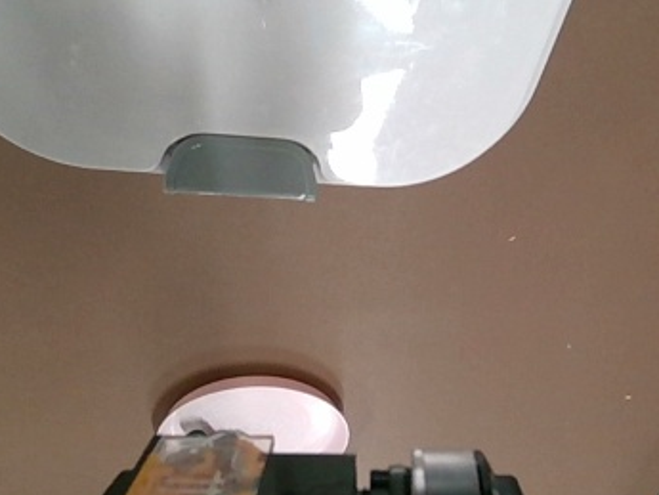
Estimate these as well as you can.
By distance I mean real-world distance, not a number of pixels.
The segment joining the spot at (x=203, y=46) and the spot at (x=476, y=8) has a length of 10.2 cm.
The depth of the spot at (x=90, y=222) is 52.5 cm.
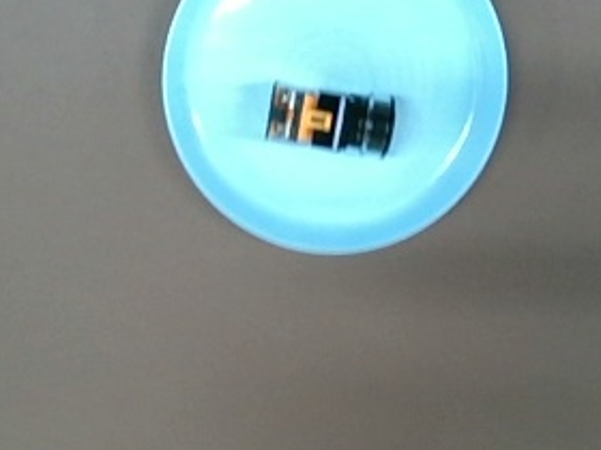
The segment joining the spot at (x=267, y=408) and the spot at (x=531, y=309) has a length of 17.2 cm.
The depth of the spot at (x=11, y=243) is 49.3 cm.
